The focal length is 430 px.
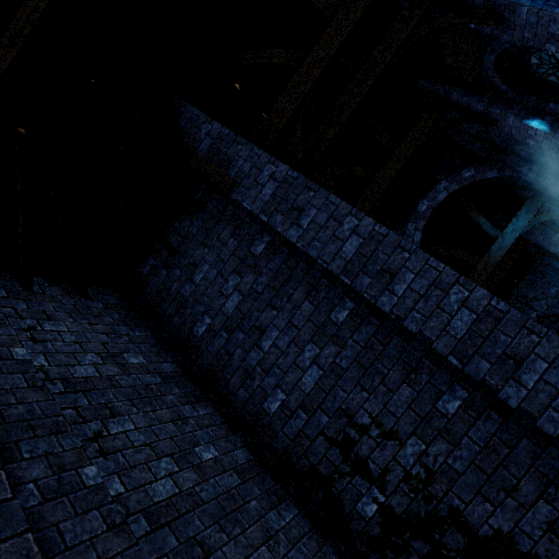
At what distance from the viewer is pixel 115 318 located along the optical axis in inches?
248

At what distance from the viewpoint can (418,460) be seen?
202 inches

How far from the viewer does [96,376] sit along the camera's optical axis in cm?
483

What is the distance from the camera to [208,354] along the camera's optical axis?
6391 millimetres

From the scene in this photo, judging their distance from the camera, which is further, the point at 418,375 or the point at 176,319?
the point at 176,319

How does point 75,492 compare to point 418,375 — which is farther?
point 418,375

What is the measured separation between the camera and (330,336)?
5703mm

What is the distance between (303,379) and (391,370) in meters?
1.12

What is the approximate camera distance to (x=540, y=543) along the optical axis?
462 cm

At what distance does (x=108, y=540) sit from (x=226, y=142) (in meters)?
5.18

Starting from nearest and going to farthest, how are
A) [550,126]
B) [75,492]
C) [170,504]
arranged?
1. [75,492]
2. [170,504]
3. [550,126]

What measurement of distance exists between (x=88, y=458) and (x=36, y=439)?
476 mm

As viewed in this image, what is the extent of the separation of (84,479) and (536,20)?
29.5 ft

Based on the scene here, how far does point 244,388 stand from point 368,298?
7.09ft

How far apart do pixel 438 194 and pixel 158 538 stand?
12.7 meters

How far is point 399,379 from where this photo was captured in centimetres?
530

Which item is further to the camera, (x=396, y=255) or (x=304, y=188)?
(x=304, y=188)

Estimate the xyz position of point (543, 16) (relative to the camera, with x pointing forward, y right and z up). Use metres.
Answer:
(6.78, 4.26, 4.28)

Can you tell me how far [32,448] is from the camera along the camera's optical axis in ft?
11.5

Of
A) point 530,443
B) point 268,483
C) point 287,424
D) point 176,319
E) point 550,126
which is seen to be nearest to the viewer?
point 530,443

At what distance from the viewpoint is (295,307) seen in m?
5.95

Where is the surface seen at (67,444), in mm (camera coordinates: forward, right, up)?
(3776, -1855, -1415)

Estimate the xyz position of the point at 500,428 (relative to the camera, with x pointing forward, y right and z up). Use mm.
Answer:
(4851, 2278, -1511)
